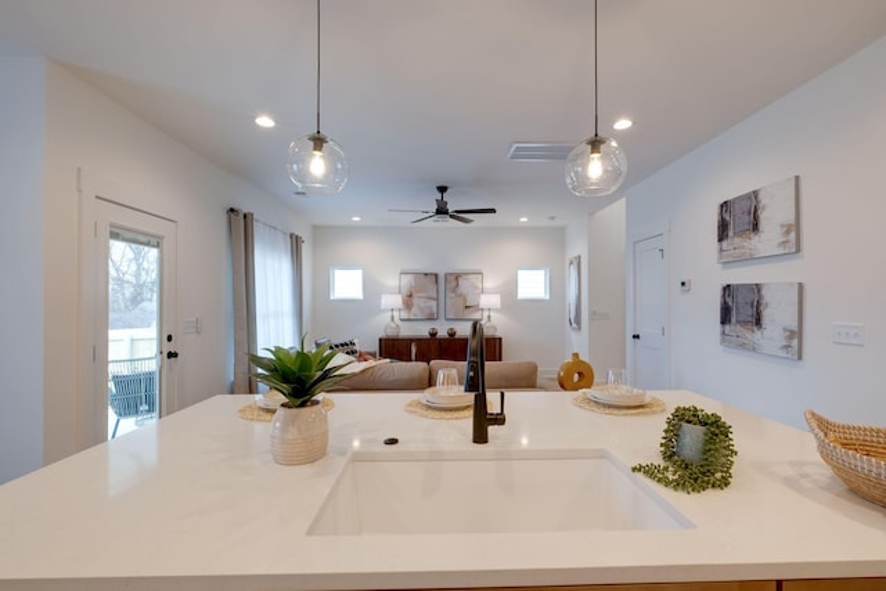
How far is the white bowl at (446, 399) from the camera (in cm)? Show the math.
Edge pixels: (419, 397), (473, 398)
Actual span ≈ 20.9 cm
Apparent span = √((473 - 419)² + (398 - 397)²) = 54 px
Focal length ≈ 360 px
Depth = focal length × actual span / apparent span = 360 × 20.9 / 54 = 139.3 cm
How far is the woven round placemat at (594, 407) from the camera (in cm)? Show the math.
Edge pixels: (573, 403), (666, 407)
Actual span ≈ 37.5 cm
Apparent span = √((666 - 573)² + (407 - 403)²) = 93 px
Depth = focal length × actual span / apparent span = 360 × 37.5 / 93 = 145.2 cm
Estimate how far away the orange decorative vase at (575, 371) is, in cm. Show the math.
Edge pixels: (575, 352), (575, 391)
Actual span ≈ 24.9 cm
Apparent span = 391 - 352 = 39 px
Depth = focal length × actual span / apparent span = 360 × 24.9 / 39 = 229.8 cm
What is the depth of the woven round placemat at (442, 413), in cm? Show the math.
Edge pixels: (405, 406), (471, 414)
Actual span ≈ 25.8 cm
Apparent span = √((471 - 405)² + (414 - 406)²) = 66 px
Depth = focal length × actual span / apparent span = 360 × 25.8 / 66 = 140.7 cm
